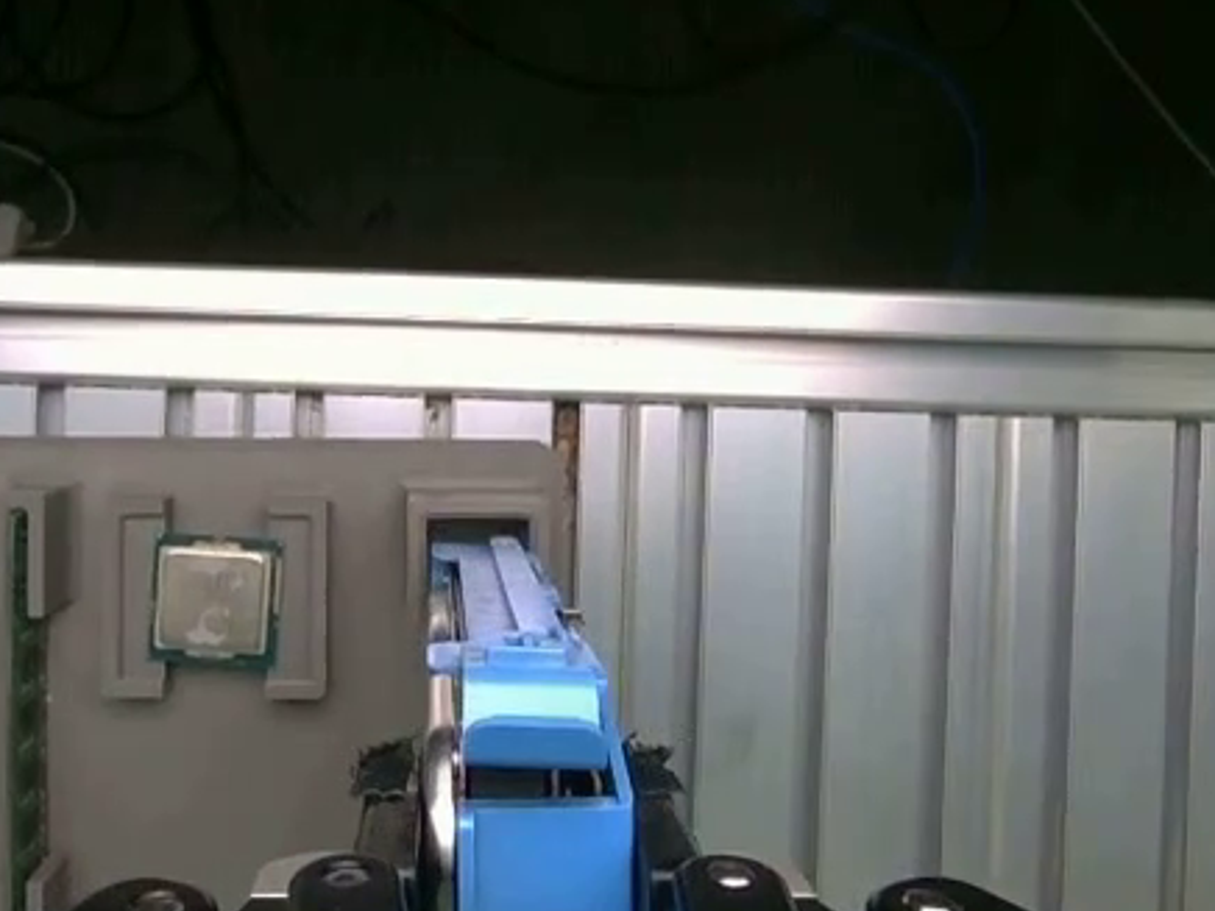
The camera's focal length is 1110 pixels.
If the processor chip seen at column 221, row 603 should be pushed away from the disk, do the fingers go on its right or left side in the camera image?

Right.

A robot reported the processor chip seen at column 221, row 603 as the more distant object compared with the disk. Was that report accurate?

Yes.

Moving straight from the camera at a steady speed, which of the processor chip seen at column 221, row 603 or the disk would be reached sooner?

The disk.

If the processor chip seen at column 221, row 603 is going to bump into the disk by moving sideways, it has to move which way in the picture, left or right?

Right.

